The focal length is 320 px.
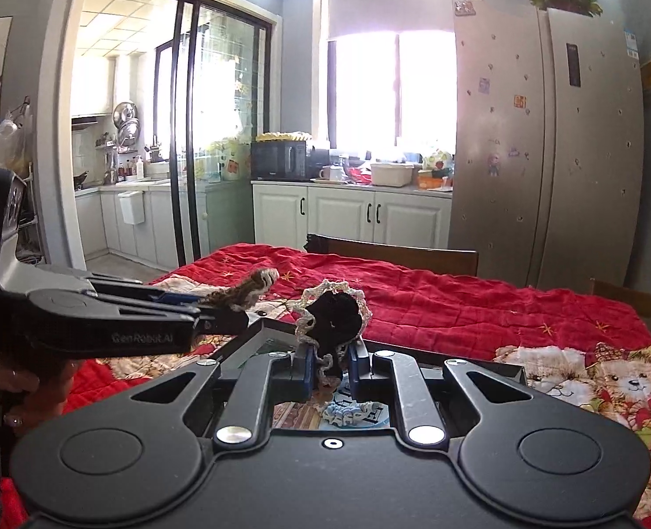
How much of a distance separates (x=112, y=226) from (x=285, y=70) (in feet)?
7.886

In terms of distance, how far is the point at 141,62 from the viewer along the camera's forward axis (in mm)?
2999

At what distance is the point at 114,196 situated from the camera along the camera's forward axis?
285.1 centimetres

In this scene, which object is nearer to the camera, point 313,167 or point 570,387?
point 570,387

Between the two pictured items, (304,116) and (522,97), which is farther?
(304,116)

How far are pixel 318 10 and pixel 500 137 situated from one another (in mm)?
1803

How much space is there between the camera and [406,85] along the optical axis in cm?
198.0

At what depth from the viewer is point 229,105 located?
6.866 feet

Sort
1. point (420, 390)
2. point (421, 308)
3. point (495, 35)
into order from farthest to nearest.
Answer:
1. point (495, 35)
2. point (421, 308)
3. point (420, 390)

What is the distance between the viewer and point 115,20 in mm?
1879

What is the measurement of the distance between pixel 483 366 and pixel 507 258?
1.153 meters

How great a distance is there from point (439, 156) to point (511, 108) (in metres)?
0.743

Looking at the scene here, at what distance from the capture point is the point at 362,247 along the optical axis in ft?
2.742

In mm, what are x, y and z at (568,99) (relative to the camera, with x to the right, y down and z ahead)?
(1000, -678, 942)

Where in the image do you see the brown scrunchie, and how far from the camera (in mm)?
[246,291], 216 mm

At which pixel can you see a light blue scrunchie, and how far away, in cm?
(351,412), 27.8 cm

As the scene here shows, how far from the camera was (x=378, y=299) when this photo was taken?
1.750 feet

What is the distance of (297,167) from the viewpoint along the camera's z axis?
6.679ft

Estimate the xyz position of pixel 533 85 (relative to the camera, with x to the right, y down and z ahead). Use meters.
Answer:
(0.852, -0.737, 0.999)
